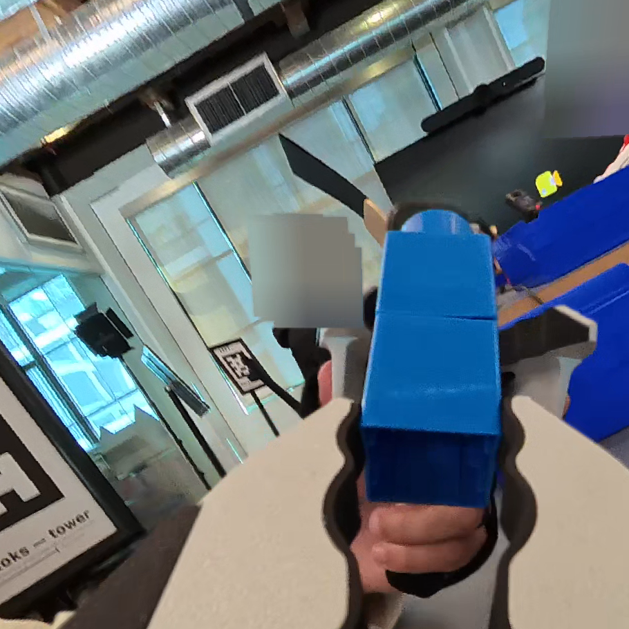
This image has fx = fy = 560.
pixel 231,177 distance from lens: 542.4 centimeters
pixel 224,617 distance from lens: 7.0 centimeters
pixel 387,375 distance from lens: 12.8 centimeters
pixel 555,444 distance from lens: 9.7 centimeters
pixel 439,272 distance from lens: 15.2 centimeters
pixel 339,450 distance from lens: 10.4 centimeters
